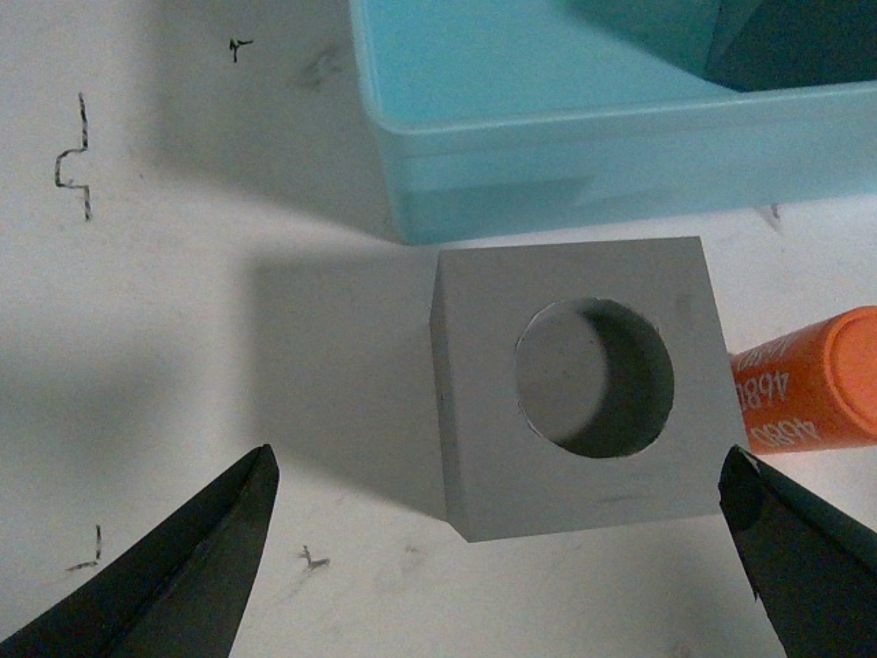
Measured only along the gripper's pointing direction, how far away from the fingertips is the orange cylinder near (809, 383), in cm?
7 cm.

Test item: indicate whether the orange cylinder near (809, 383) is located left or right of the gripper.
Right.

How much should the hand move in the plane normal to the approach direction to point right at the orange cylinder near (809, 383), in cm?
11 cm to the right and 3 cm down.

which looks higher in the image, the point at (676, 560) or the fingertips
The fingertips.

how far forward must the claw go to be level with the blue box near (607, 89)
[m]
0.24 m.

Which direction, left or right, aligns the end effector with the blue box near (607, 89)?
Right.

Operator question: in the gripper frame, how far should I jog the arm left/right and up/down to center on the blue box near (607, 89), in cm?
8 cm to the right and 4 cm up.

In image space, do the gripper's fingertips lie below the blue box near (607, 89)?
Yes.

